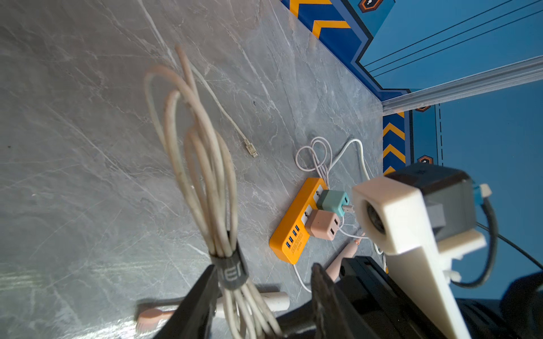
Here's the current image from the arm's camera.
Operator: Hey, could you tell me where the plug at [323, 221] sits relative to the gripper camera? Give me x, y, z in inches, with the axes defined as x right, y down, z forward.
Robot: [3.8, 3.4, 12.6]
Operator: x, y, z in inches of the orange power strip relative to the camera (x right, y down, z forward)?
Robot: [1.6, 4.4, 12.3]
